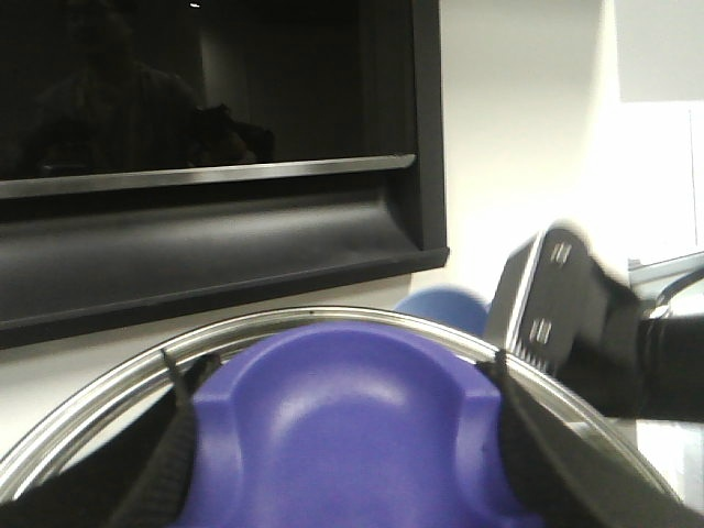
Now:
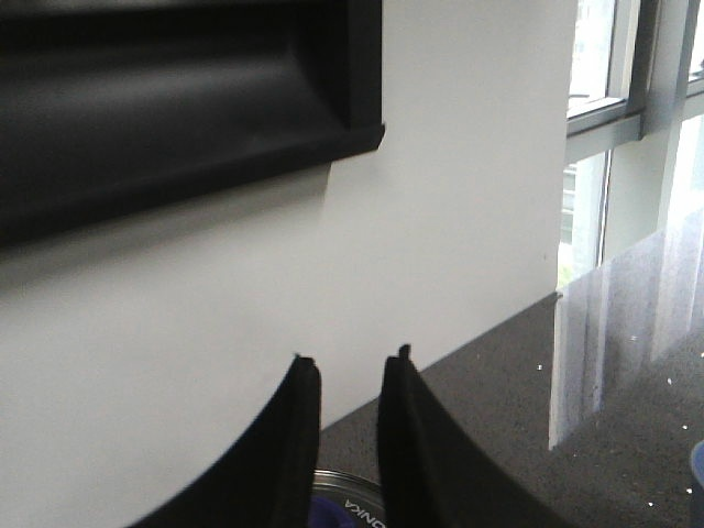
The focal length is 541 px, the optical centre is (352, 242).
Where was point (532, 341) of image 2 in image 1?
hidden
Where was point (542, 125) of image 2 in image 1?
[601, 256]
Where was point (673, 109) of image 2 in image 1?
out of view
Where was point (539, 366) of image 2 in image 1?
hidden
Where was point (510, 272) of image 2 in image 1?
hidden
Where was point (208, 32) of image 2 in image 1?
[326, 187]
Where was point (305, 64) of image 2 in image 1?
[391, 206]
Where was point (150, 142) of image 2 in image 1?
[284, 256]
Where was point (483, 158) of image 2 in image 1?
hidden
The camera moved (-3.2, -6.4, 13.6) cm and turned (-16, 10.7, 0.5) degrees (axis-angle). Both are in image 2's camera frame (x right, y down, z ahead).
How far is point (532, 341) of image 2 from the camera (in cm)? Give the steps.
In image 1: hidden, so can't triangulate
Estimated depth: about 72.4 cm
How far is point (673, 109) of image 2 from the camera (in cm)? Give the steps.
In image 1: out of view, so can't triangulate
Estimated depth: about 151.0 cm
